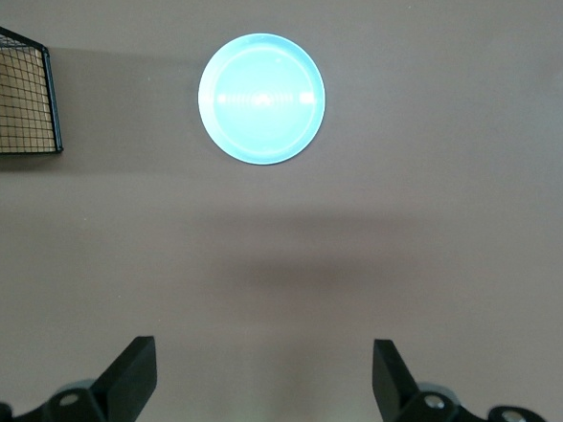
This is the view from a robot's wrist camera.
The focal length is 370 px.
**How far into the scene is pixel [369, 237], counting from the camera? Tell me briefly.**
In this image, the depth of pixel [369, 237] is roughly 23.2 inches.

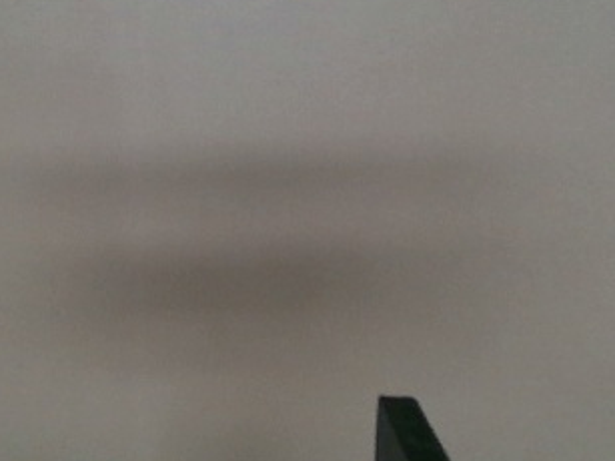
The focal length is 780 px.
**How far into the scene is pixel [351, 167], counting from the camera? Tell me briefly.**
In this image, the depth of pixel [351, 167] is roughly 23.0 inches.

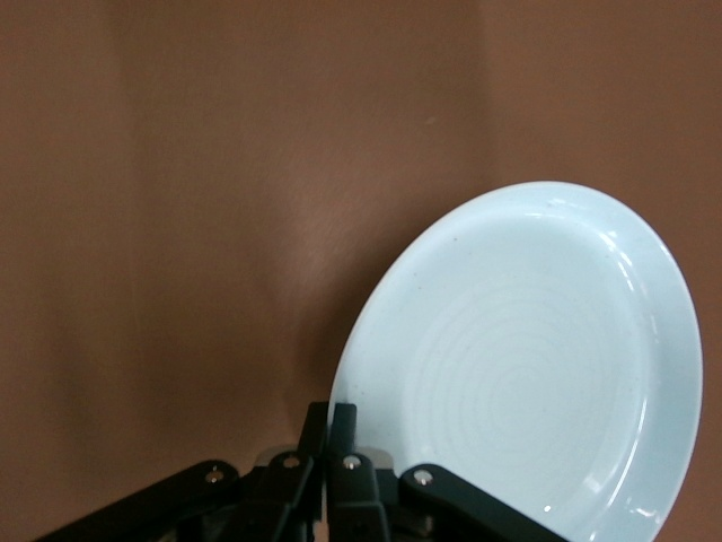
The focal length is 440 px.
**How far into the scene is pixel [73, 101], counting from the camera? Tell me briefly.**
In this image, the depth of pixel [73, 101] is roughly 7.5 inches.

